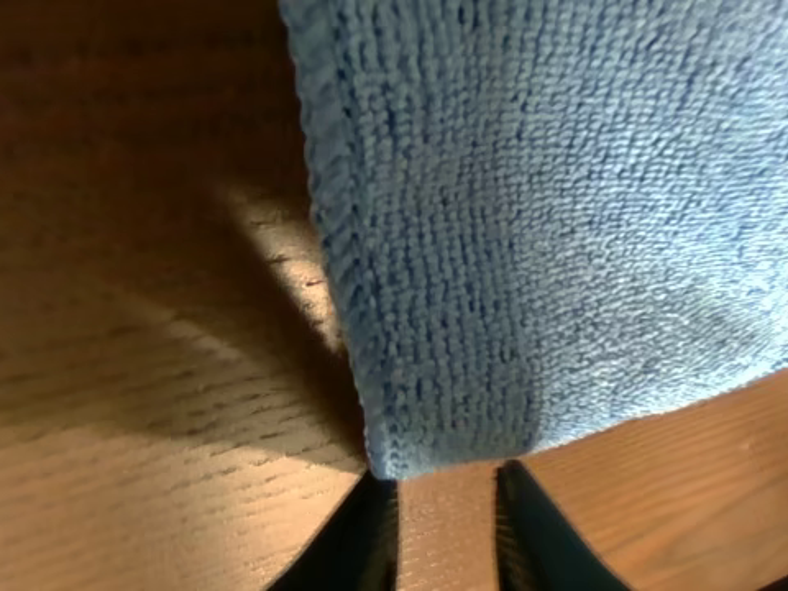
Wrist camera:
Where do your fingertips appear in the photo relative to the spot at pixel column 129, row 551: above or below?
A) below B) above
B

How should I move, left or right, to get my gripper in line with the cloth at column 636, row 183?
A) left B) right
B

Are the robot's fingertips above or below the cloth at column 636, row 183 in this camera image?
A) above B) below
B

